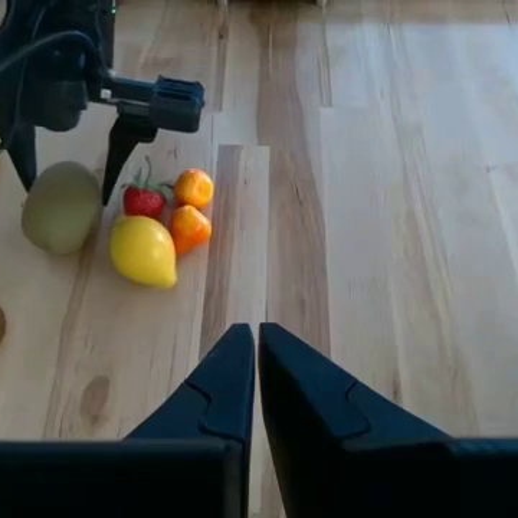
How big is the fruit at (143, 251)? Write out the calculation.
Real span ≈ 4.7 cm
Edge pixels: (143, 216), (143, 284)
Span in the image = 284 - 216 = 68 px
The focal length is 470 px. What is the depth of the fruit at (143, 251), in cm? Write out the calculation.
Depth = focal length · real span / span in the image = 470 · 4.7 / 68 = 32.5 cm
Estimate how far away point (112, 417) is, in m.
0.29
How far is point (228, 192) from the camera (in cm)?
37.8
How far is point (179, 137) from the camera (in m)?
0.41
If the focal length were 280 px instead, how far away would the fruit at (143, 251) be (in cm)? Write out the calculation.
Depth = focal length · real span / span in the image = 280 · 4.7 / 68 = 19.4 cm
